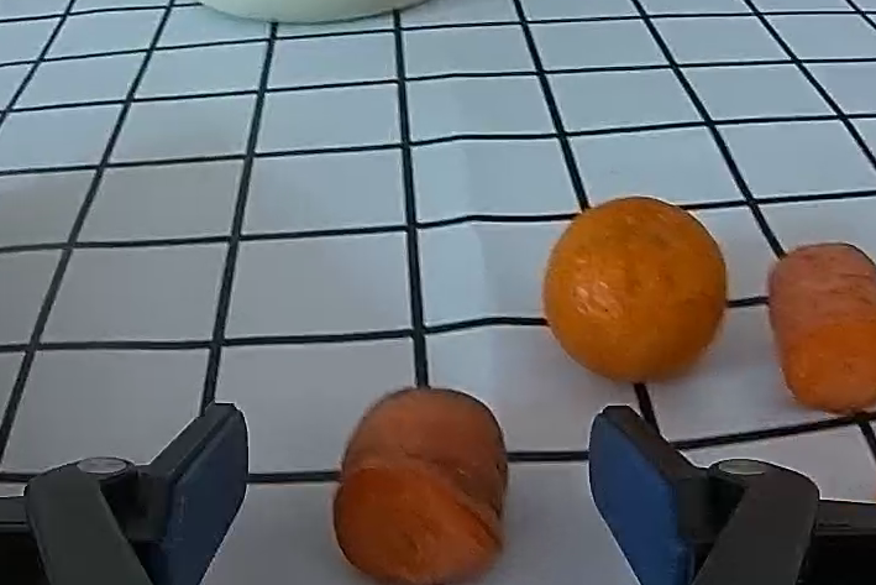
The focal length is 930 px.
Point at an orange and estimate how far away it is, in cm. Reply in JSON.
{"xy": [631, 294], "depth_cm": 17.5}
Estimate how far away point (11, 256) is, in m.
0.236
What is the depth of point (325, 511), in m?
0.169
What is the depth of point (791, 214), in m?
0.235
